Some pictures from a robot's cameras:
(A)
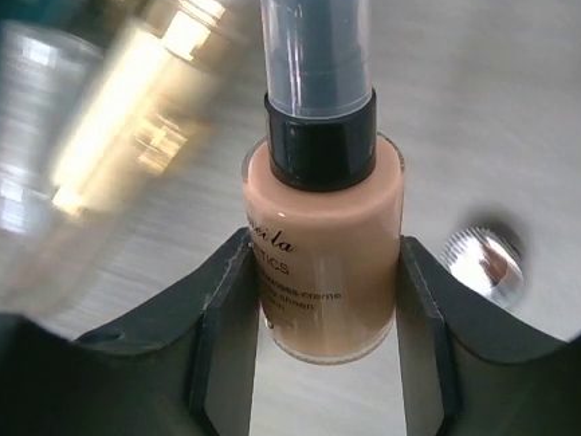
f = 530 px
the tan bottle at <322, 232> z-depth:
10.5 cm.
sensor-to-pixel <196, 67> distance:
24.1 cm.
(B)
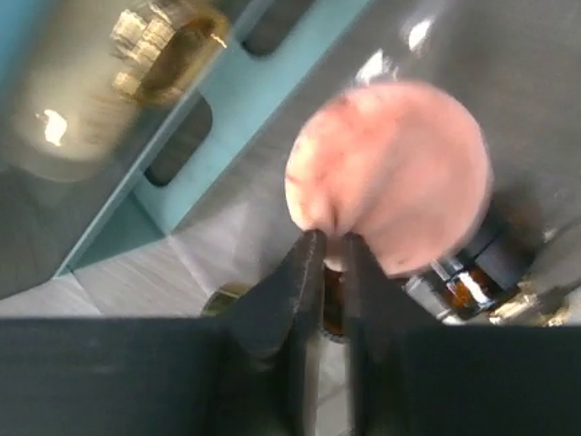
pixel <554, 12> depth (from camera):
20.0 cm.
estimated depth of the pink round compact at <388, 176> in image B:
13.9 cm.
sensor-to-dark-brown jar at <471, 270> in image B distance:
20.3 cm.
